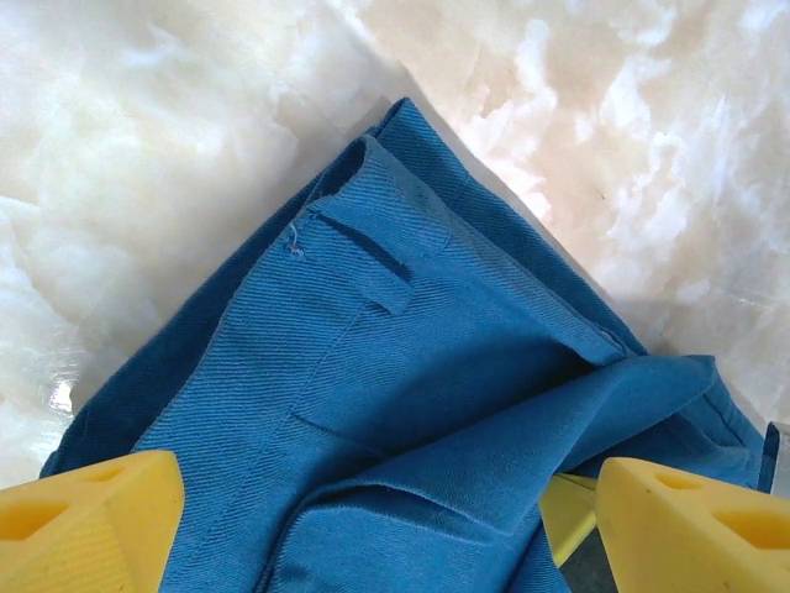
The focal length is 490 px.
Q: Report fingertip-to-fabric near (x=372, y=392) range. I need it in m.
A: 0.097 m.
